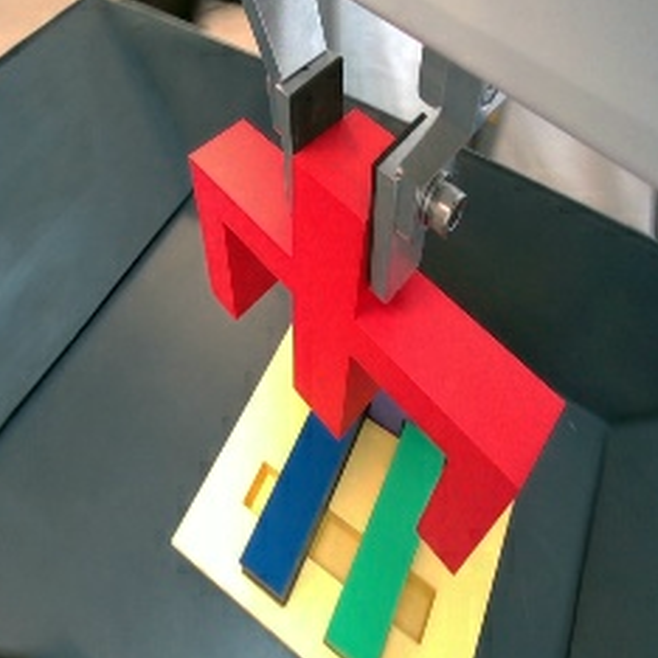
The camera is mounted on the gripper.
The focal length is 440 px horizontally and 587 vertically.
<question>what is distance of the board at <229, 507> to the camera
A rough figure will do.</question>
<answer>about 36 cm</answer>
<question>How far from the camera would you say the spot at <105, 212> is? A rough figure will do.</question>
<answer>about 51 cm</answer>
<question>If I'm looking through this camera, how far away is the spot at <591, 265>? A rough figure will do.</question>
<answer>about 38 cm</answer>
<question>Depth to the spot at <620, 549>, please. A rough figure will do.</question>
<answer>about 37 cm</answer>
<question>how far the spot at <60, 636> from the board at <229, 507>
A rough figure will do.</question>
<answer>about 17 cm</answer>
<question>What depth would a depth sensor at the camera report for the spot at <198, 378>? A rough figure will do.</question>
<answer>about 47 cm</answer>
